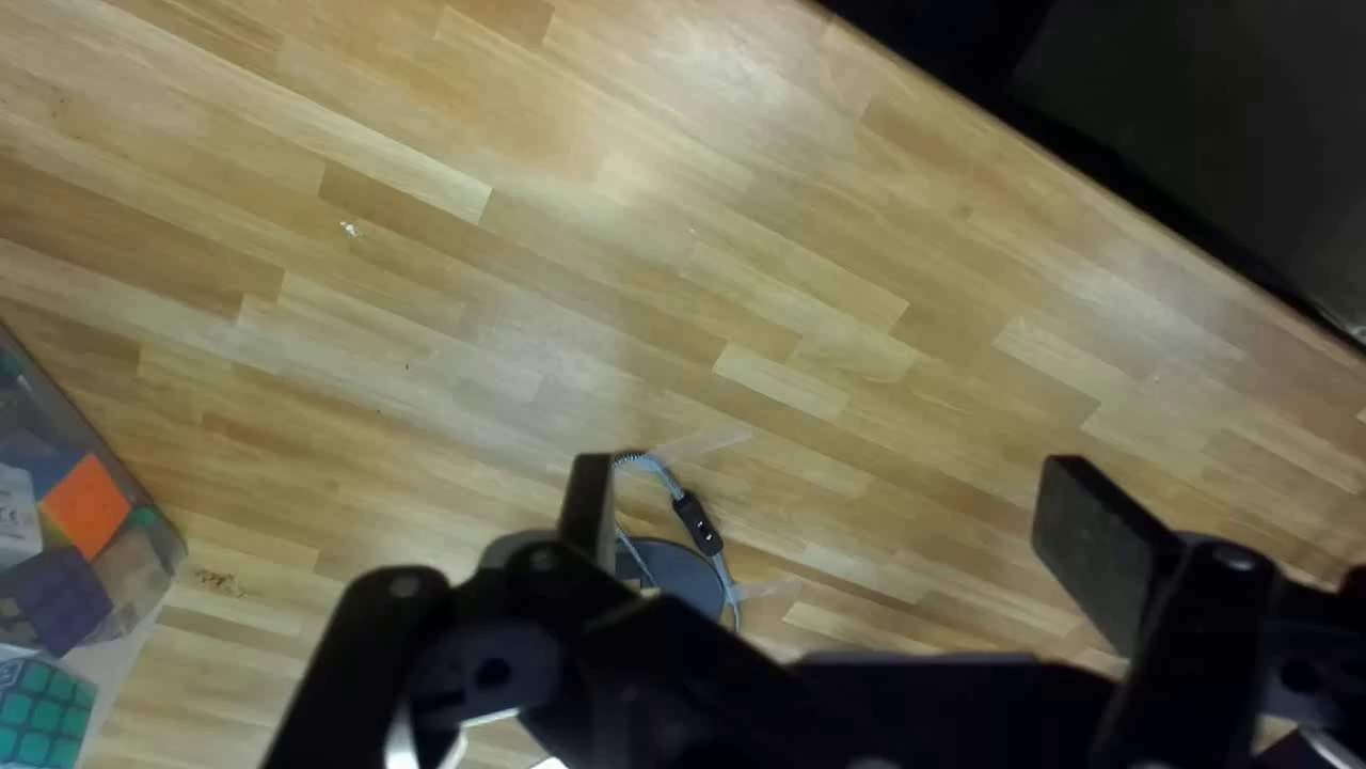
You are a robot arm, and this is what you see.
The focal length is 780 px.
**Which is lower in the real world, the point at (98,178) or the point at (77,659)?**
the point at (98,178)

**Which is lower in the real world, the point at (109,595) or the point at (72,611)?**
the point at (109,595)

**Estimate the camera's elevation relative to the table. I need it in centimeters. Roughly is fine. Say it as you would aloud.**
forty-seven centimetres

